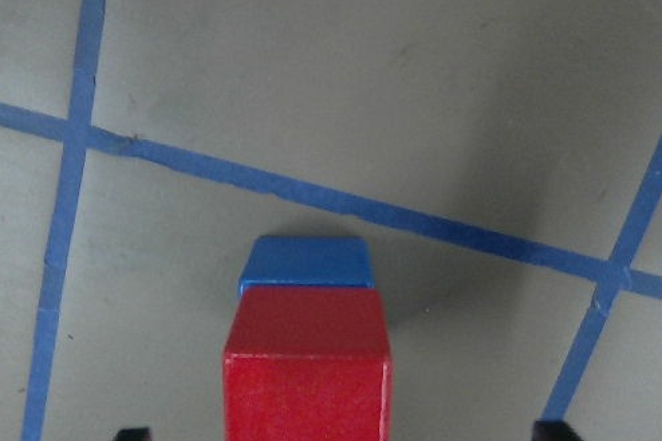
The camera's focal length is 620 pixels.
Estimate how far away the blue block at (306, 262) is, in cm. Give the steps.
Actual size: about 4.8 cm
Edge pixels: (245, 267), (368, 258)
Apparent size = sqrt((368 - 245)^2 + (267 - 258)^2) = 123 px
Distance = focal length * actual size / apparent size = 620 * 4.8 / 123 = 24.2 cm
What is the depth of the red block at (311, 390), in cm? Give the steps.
Actual size: about 4.9 cm
Edge pixels: (224, 390), (390, 390)
Apparent size = 390 - 224 = 166 px
Distance = focal length * actual size / apparent size = 620 * 4.9 / 166 = 18.3 cm
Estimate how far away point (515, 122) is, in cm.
25.0
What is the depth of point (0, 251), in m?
0.28
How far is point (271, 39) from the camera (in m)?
0.25
